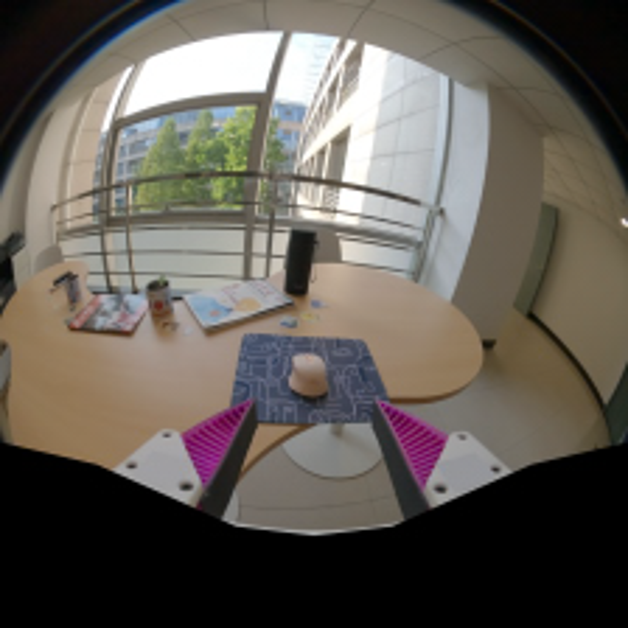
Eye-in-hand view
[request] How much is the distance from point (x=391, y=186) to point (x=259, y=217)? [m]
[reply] Straight line: 1.632 m.
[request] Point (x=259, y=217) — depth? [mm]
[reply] Somewhere near 1793 mm.
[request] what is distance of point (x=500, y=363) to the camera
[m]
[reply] The camera is 1.931 m from point (x=500, y=363).
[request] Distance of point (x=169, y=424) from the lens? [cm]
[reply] That's 32.8 cm.
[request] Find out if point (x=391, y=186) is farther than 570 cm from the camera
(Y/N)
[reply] N
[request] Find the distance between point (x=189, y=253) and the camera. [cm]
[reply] I'd say 179.1 cm.
